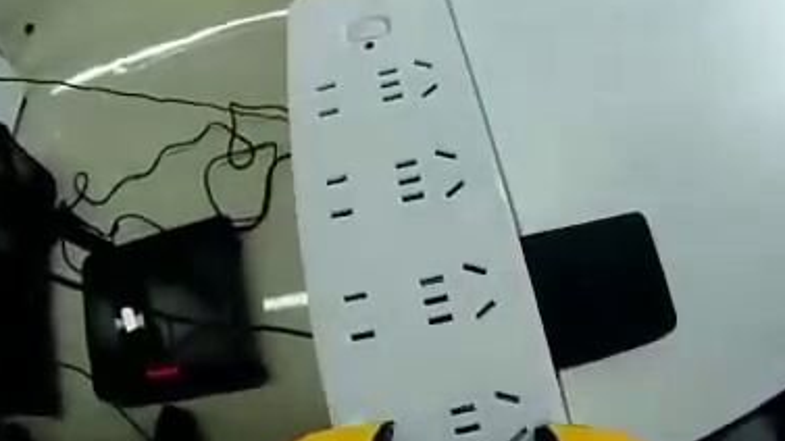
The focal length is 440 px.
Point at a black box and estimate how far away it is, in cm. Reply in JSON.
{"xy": [167, 315], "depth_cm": 76.7}
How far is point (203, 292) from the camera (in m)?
0.80
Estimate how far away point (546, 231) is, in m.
0.16
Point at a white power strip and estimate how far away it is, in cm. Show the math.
Location: (415, 236)
Edge pixels: (305, 277), (515, 225)
Span in pixels = √((515 − 305)² + (277 − 225)²) = 216 px
Real span ≈ 7.3 cm
Distance = focal length × real span / span in pixels = 440 × 7.3 / 216 = 14.9 cm
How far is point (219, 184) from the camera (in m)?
0.94
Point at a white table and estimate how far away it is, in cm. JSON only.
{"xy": [740, 59], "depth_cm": 21.2}
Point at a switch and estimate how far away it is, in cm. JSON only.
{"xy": [367, 30], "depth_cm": 17.2}
